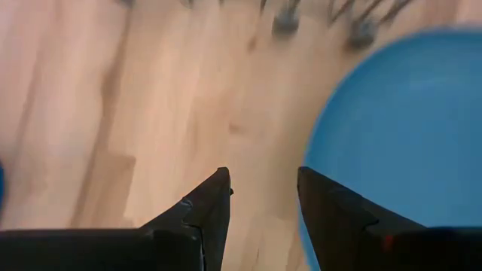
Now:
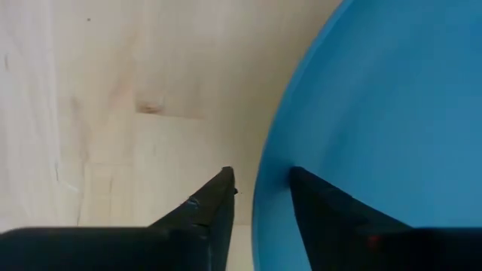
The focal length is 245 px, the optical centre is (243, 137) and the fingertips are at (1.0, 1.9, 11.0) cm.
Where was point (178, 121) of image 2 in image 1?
[251, 139]
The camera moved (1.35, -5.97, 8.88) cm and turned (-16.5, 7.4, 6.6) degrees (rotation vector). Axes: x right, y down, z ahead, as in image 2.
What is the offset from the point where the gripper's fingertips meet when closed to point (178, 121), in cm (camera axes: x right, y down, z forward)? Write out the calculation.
Match in image 1: (251, 139)
Lens distortion: small
Corrected for the turn = (251, 139) rotated by (16.5, -7.4, -6.6) degrees = (215, 67)
Shift in y = 67 - 121 = -54 px
Pixels from centre = 67 - 137 = -70 px
Depth = (focal length · move down - pixels from centre · move ahead) / shift = (245 · (-5.97) - (-70) · 8.88) / (-54) = (-1462.65 - (-621.6)) / (-54) = -841.05 / (-54) = 15.6 cm
Right of the camera = (x - centre x) · depth / focal length = (178 - 243) · 15.6 / 245 = -4.1 cm
Down from the camera = (y - centre y) · depth / focal length = (121 - 137) · 15.6 / 245 = -1.0 cm
From the fingertips = (right, down, depth) - fingertips = (-4.1, -1.0, 15.6) - (1.0, 1.9, 11.0) = (-5.1, -2.9, 4.6) cm
Is that point where the fingertips would close? no
